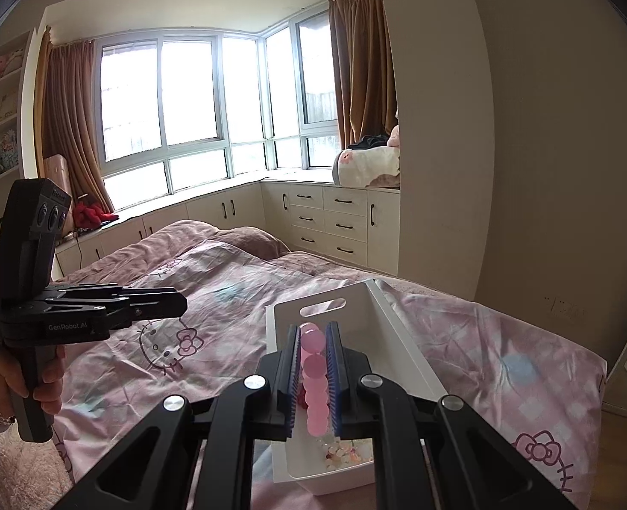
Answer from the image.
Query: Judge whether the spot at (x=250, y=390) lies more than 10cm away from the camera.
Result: no
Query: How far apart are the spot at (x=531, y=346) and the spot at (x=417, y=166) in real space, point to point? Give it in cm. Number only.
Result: 76.8
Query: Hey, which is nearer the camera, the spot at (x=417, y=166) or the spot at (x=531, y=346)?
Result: spot at (x=531, y=346)
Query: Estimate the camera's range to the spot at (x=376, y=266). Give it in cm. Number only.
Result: 165.0
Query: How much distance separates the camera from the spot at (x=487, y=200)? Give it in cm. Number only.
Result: 76.6
